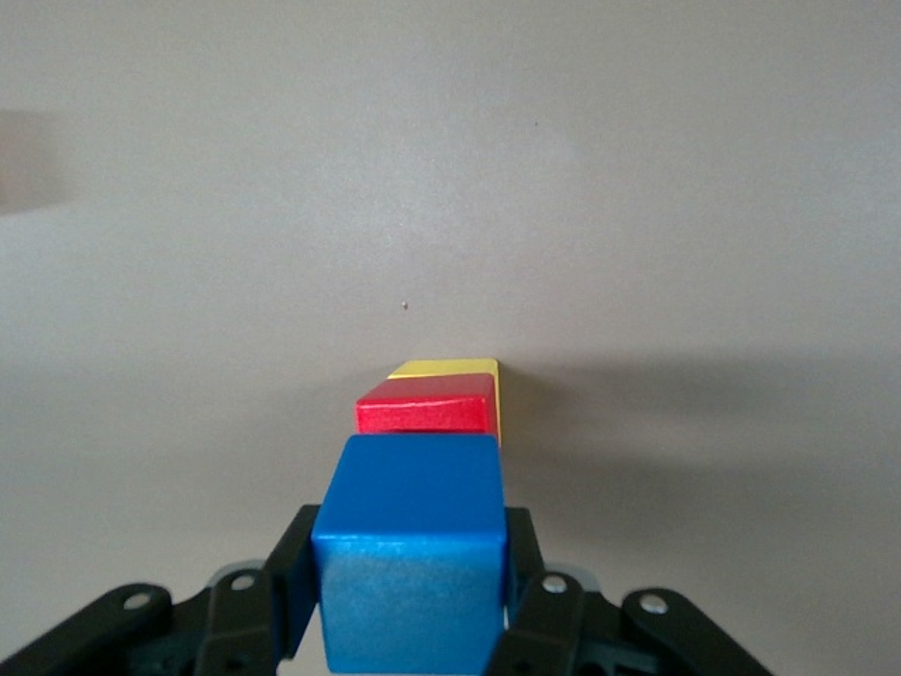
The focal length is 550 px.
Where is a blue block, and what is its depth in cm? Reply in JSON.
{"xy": [411, 521], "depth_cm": 13.7}
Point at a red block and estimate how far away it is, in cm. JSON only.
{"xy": [430, 402], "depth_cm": 18.9}
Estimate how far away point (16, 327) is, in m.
0.324
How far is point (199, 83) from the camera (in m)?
0.293
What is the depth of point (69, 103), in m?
0.303
